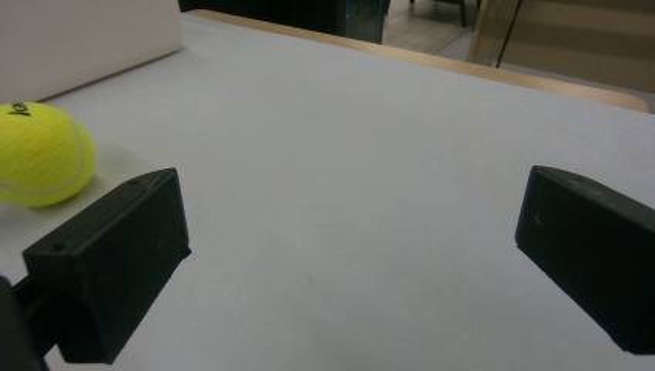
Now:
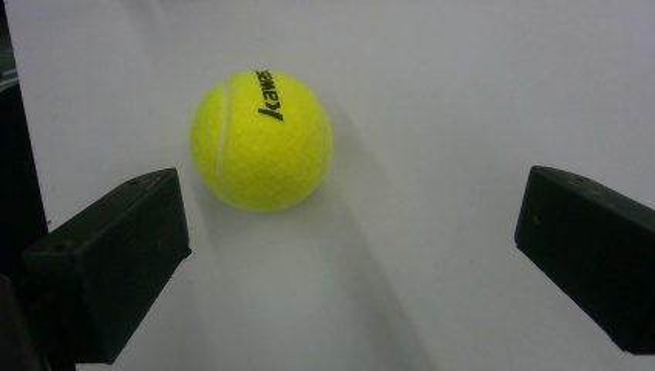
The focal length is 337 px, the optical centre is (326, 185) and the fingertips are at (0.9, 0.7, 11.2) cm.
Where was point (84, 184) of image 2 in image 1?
out of view
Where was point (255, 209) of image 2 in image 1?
[27, 203]
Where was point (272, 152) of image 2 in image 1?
[23, 133]
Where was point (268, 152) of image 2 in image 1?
[19, 133]
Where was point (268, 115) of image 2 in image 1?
[16, 114]
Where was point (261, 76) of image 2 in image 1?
[15, 104]
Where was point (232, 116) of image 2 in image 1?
out of view
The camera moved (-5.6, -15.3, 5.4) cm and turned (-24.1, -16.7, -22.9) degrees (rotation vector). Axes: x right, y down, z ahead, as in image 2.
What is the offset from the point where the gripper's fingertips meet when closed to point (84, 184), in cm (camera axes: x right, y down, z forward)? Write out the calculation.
In image 1: out of view, so can't triangulate
Estimated depth: about 19.2 cm
Right of the camera: about -14.0 cm
Down from the camera: about 0.0 cm
From the fingertips = (right, down, depth) - fingertips = (-14.0, 0.0, 19.2) - (0.9, 0.7, 11.2) = (-14.9, -0.7, 8.0) cm
Between the fingers? no
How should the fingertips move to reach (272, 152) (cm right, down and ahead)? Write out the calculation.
In image 1: (23, 133)
Lens distortion: small
With the camera's turn undone = (23, 133) rotated by (24.1, 16.7, 22.9) degrees = (191, -109)
Disparity in y = -109 - 152 = -261 px
Pixels from centre = -109 - 185 = -294 px
Depth = (focal length * move down - pixels from centre * move ahead) / disparity = (337 * (-15.3) - (-294) * 5.4) / (-261) = (-5156.1 - (-1587.6)) / (-261) = -3568.5 / (-261) = 13.7 cm
Right of the camera = (x - centre x) * depth / focal length = (272 - 326) * 13.7 / 337 = -2.2 cm
Down from the camera = (y - centre y) * depth / focal length = (152 - 185) * 13.7 / 337 = -1.3 cm
From the fingertips = (right, down, depth) - fingertips = (-2.2, -1.3, 13.7) - (0.9, 0.7, 11.2) = (-3.1, -2.0, 2.5) cm
Between the fingers? no
